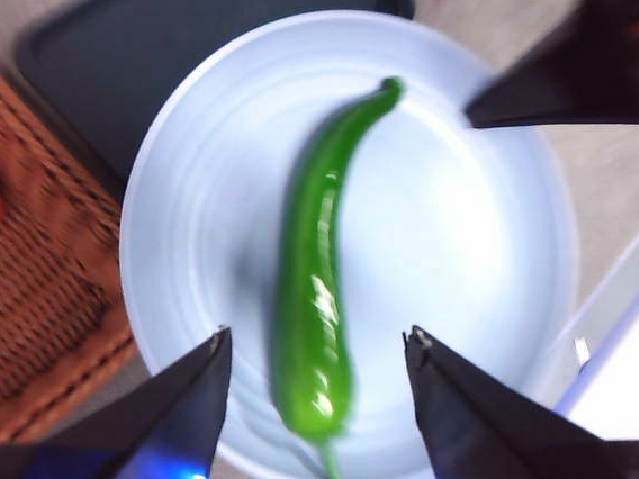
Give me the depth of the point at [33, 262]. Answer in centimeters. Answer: 30.9
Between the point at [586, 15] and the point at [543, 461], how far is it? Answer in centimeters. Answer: 18.4
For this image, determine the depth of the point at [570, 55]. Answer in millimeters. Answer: 204
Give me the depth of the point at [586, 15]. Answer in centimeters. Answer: 19.5
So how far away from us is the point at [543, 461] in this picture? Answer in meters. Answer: 0.070
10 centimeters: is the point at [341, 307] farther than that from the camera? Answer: yes
